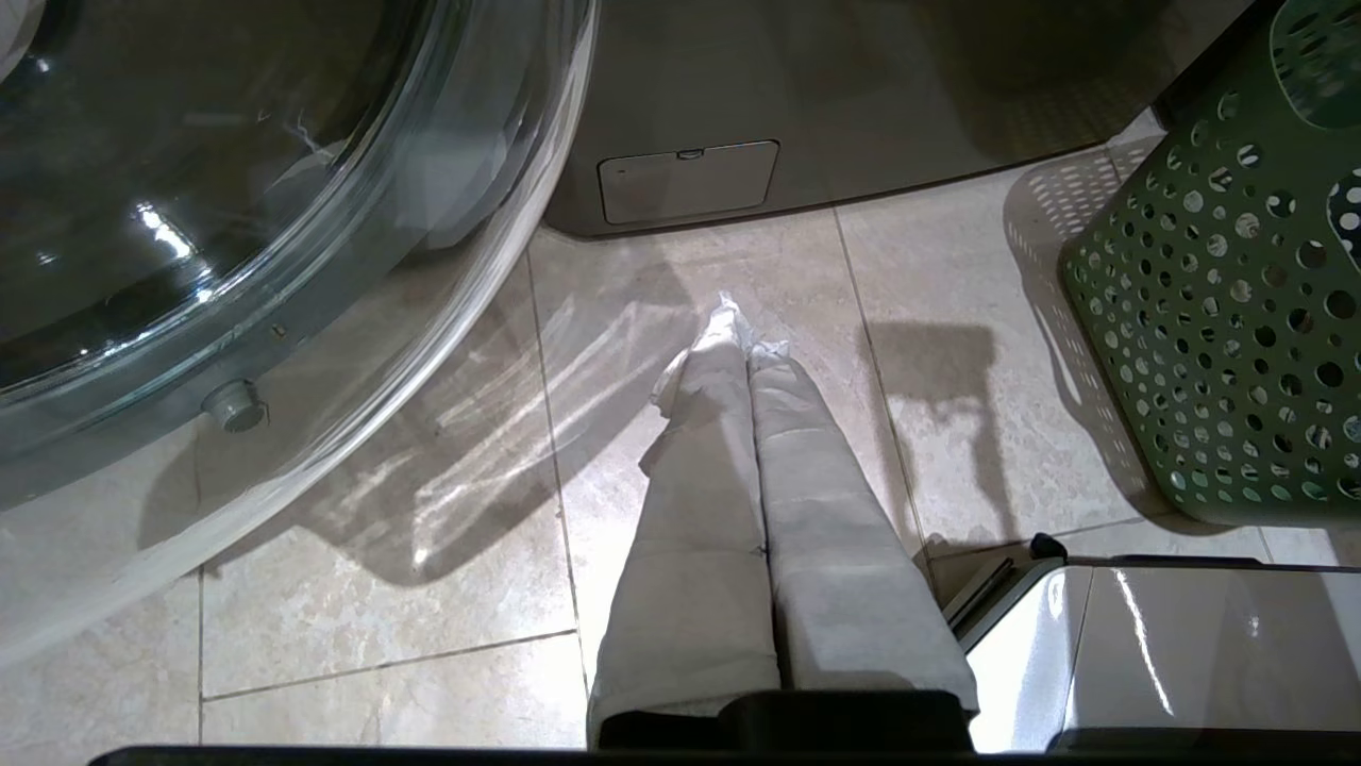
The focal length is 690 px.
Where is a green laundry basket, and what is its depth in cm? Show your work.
Location: (1212, 264)
Opposite edges: (1212, 84), (1212, 520)
Size in the image = 520 - 84 = 436 px
Actual size: about 36.8 cm
Distance = focal length * actual size / size in the image = 690 * 36.8 / 436 = 58.2 cm
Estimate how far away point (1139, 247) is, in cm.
60.8
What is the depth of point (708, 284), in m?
0.731
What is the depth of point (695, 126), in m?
0.571
